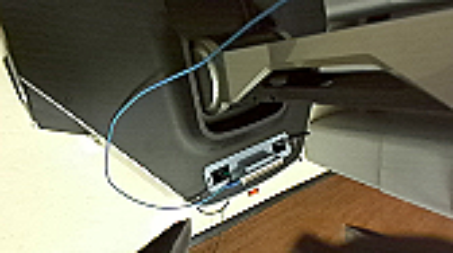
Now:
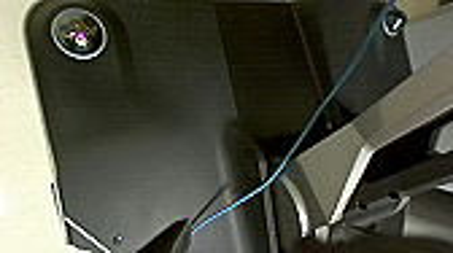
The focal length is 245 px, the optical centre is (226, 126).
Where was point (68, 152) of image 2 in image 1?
[14, 26]
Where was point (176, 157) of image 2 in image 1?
[113, 39]
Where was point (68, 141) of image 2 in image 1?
[13, 17]
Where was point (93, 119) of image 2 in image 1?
out of view
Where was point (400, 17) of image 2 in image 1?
out of view
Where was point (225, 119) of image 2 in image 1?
[153, 11]
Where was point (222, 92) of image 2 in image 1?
out of view
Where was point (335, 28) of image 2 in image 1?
out of view
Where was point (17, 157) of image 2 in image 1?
out of view
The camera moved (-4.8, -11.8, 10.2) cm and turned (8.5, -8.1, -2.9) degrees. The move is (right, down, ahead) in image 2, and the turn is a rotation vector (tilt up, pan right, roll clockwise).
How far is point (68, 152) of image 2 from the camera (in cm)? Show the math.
Match in image 1: (14, 26)
Lens distortion: small
With the camera's turn undone = (14, 26) rotated by (-8.5, 8.1, 2.9) degrees = (80, 66)
Shift in y = 66 - 152 = -86 px
Pixels from centre = 66 - 126 = -60 px
Depth = (focal length * move down - pixels from centre * move ahead) / shift = (245 * (-11.8) - (-60) * 10.2) / (-86) = (-2891 - (-612)) / (-86) = -2279 / (-86) = 26.5 cm
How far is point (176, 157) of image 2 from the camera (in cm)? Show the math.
Match in image 1: (113, 39)
Lens distortion: small
With the camera's turn undone = (113, 39) rotated by (-8.5, 8.1, 2.9) degrees = (159, 77)
Shift in y = 77 - 157 = -80 px
Pixels from centre = 77 - 126 = -49 px
Depth = (focal length * move down - pixels from centre * move ahead) / shift = (245 * (-11.8) - (-49) * 10.2) / (-80) = (-2891 - (-499.8)) / (-80) = -2391.2 / (-80) = 29.9 cm
